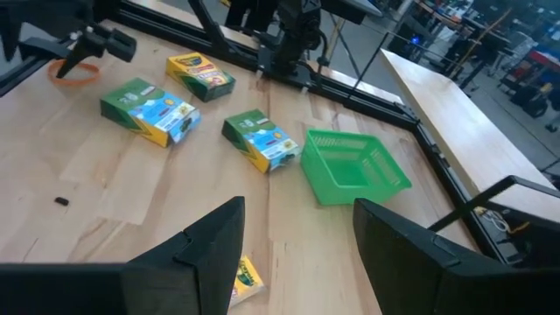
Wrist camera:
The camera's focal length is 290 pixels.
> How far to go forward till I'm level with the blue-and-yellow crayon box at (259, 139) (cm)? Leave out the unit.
30.4
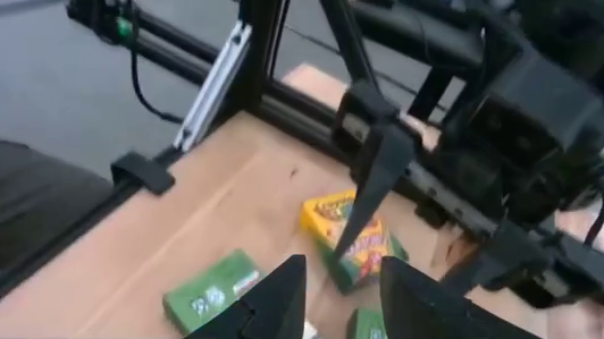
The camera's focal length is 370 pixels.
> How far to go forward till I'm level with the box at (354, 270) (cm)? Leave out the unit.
19.4
